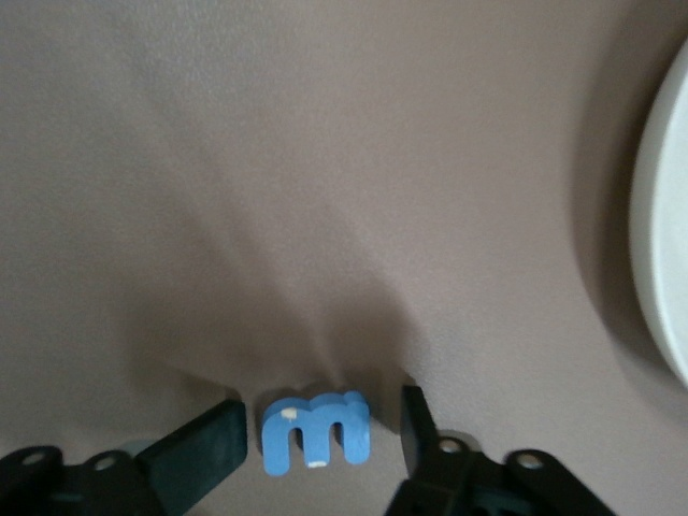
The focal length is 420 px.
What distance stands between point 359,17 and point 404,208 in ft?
0.197

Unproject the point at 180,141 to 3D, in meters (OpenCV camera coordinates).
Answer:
(-0.049, -0.036, 0.122)

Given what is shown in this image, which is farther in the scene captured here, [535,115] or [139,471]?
[535,115]

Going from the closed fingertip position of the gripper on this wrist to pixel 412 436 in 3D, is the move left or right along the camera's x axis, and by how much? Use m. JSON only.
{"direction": "right", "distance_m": 0.030}

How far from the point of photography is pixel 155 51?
0.384 ft

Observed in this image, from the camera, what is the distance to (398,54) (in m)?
0.131

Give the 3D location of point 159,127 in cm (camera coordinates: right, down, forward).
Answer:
(-5.5, -3.9, 12.1)

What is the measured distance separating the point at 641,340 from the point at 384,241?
0.119 metres

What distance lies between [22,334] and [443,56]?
0.510 ft

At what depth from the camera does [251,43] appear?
0.399 ft

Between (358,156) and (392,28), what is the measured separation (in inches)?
1.60

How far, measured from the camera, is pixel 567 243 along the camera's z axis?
0.155 meters

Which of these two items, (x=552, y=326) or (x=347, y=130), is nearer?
(x=347, y=130)

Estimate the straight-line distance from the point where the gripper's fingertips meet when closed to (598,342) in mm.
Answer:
115

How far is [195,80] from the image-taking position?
0.395 ft

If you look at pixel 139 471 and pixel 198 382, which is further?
pixel 198 382

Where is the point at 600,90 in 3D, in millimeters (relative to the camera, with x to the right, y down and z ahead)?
(90, -61, 147)

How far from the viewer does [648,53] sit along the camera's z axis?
5.82 inches

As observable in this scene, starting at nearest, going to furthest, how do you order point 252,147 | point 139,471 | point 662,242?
point 139,471 < point 252,147 < point 662,242

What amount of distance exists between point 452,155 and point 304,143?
0.162 feet

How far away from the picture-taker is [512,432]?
16.5 cm

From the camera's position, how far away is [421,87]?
134mm

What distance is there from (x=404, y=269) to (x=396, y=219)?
0.017m

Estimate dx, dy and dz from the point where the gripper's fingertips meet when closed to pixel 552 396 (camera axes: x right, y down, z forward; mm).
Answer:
(92, -9, 1)

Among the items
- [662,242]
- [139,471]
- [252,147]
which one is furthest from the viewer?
[662,242]

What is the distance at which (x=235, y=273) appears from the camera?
0.434 feet

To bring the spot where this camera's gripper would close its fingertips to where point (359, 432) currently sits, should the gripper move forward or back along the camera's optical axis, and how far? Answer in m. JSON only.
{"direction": "back", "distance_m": 0.023}
